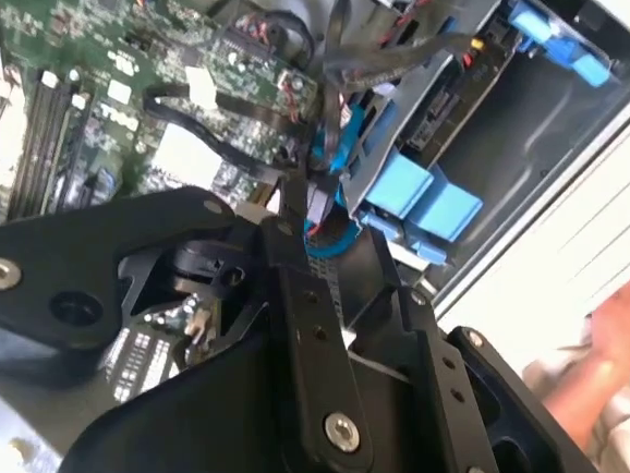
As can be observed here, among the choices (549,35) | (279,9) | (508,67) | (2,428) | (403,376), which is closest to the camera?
(2,428)

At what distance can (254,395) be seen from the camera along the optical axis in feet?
0.236

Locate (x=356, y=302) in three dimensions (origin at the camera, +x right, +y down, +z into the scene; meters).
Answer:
(0.013, 0.020, 0.132)

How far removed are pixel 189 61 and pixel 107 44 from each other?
5.4cm

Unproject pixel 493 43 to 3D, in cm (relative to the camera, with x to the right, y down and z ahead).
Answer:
(7.0, -7.6, 16.9)

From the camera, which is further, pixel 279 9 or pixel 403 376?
pixel 279 9

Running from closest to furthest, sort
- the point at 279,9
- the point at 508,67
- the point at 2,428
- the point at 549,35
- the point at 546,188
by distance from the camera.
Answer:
the point at 2,428, the point at 549,35, the point at 546,188, the point at 508,67, the point at 279,9

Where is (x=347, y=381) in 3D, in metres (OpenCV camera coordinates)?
(0.005, 0.025, 0.073)

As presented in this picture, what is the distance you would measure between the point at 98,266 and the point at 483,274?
190mm

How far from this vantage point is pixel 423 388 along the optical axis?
0.086m

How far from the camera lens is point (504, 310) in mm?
467

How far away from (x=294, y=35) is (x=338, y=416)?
0.281 meters

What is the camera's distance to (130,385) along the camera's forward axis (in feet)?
1.205

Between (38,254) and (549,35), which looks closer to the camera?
(38,254)

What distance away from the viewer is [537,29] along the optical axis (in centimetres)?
16.3

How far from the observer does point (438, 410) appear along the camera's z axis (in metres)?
0.078

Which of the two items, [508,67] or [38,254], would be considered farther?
[508,67]

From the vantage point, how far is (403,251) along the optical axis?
0.223 metres

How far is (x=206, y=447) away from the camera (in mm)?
61

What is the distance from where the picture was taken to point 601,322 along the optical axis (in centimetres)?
63.3

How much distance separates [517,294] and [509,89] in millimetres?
268

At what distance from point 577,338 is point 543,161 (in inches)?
24.25
